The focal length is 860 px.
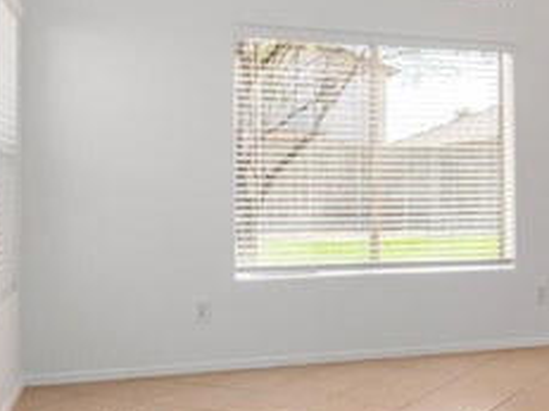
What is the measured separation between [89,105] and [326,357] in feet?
6.51

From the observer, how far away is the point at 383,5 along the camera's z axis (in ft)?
17.3

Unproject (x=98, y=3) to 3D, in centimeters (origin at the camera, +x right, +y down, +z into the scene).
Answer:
(-93, -111, 498)

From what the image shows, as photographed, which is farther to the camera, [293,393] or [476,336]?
[476,336]

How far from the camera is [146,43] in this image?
5.03 m

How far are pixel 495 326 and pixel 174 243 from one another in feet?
6.86

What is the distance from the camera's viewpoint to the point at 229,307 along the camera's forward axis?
16.9ft

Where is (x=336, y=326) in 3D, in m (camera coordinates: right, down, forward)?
(0.39, 0.74, 5.27)

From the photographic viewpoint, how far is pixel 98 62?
16.4 ft

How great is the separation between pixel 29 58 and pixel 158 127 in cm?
73

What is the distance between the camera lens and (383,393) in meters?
4.48

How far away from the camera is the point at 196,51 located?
5.08 meters

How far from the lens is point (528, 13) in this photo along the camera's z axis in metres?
5.41

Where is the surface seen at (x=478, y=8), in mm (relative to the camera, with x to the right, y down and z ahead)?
(1312, -1278, 5378)

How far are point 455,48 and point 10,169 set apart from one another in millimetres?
2669

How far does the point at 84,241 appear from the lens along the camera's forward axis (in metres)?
5.00

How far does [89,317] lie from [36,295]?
0.95 ft

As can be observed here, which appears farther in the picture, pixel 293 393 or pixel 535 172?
pixel 535 172

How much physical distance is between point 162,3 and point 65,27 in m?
0.53

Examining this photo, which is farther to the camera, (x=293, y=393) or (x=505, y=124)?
(x=505, y=124)

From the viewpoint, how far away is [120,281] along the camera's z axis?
16.6 feet
